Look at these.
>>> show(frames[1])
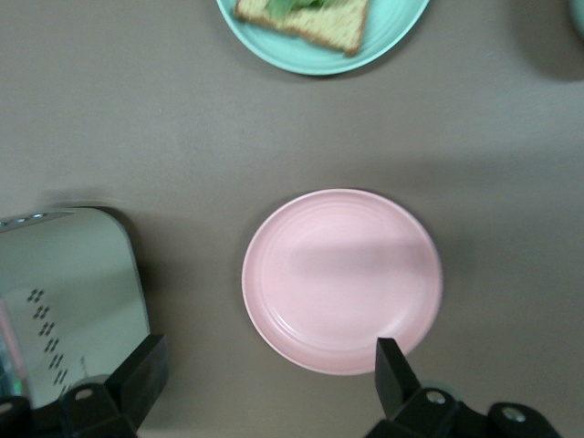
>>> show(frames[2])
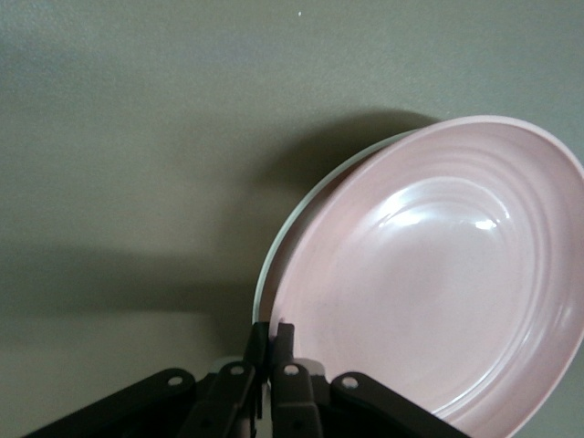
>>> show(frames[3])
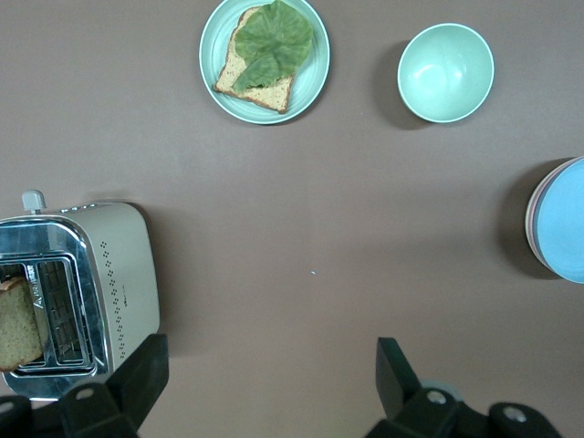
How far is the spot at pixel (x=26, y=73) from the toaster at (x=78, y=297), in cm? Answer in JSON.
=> {"result_cm": 39.6}
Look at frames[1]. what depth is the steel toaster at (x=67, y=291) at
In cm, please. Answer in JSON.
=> {"result_cm": 28.1}
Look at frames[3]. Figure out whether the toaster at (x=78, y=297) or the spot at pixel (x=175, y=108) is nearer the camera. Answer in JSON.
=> {"result": "toaster at (x=78, y=297)"}
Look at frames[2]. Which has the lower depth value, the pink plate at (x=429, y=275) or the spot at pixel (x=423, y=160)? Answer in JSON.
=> {"result": "spot at pixel (x=423, y=160)"}
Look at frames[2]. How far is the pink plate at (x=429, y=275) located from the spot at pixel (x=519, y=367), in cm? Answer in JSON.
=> {"result_cm": 8.3}
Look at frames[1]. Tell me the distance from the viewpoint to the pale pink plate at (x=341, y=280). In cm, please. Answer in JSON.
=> {"result_cm": 37.8}
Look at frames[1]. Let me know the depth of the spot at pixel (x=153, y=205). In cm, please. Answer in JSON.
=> {"result_cm": 38.1}
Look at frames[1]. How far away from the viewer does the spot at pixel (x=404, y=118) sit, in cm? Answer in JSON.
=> {"result_cm": 34.0}
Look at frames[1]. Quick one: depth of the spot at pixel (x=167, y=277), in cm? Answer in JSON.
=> {"result_cm": 39.7}
